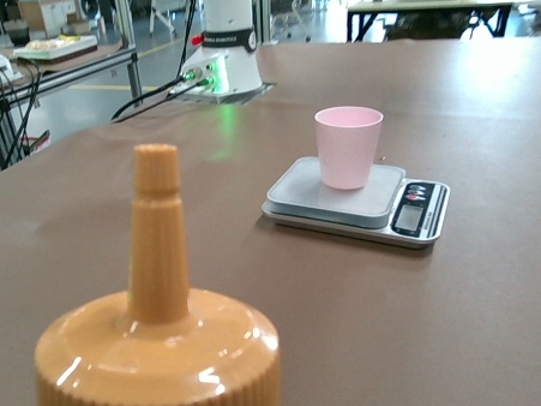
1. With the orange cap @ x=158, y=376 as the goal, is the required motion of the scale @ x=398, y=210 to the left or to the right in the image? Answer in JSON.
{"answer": "left"}
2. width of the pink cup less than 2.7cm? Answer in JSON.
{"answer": false}
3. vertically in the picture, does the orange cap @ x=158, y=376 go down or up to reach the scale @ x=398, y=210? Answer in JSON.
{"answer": "up"}
